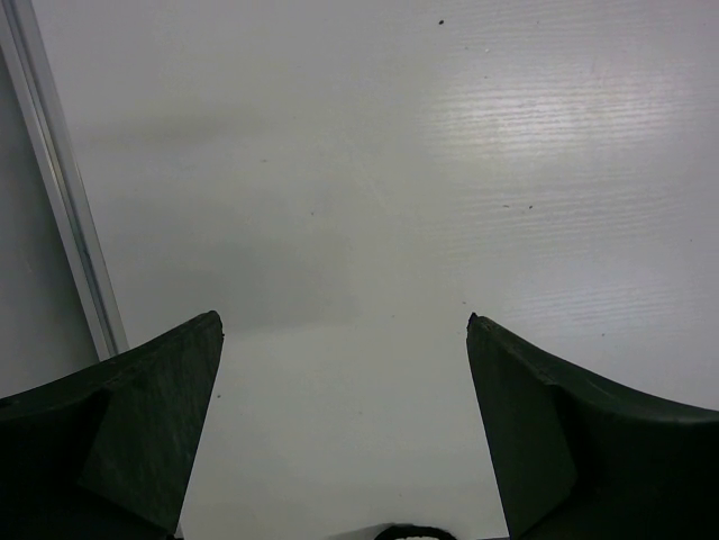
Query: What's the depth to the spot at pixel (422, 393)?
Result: 34.7cm
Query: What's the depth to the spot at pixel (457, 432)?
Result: 35.7cm
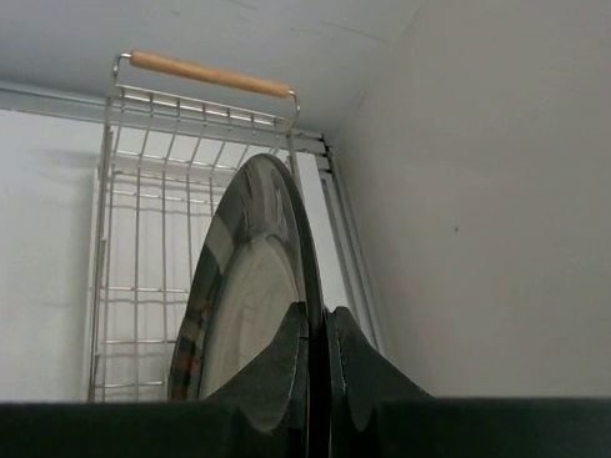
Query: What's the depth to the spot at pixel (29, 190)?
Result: 51.3cm
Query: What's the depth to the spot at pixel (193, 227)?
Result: 56.4cm
